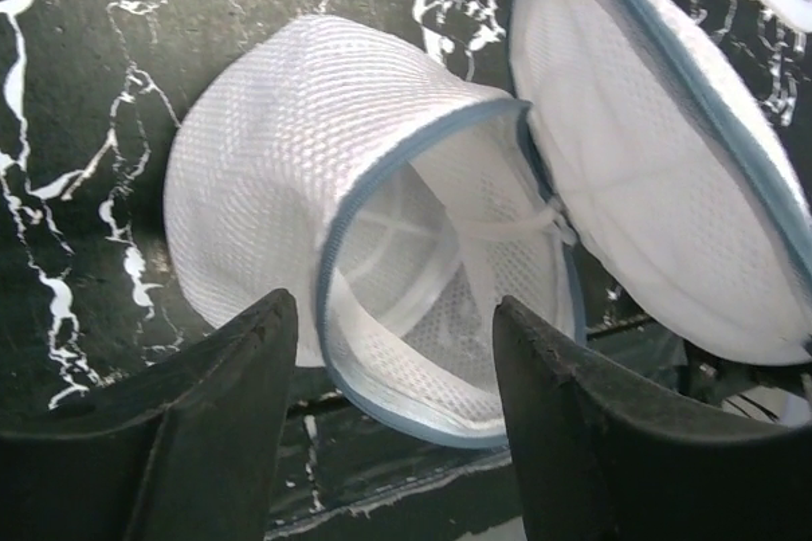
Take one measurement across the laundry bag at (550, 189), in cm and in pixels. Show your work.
Physical size ≈ 20.1 cm
Edge pixels: (184, 290), (769, 130)
Size in the image = √((769 − 184)² + (290 − 130)²) = 606 px
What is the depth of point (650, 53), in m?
0.146
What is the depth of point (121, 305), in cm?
26.7
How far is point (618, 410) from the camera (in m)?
0.074
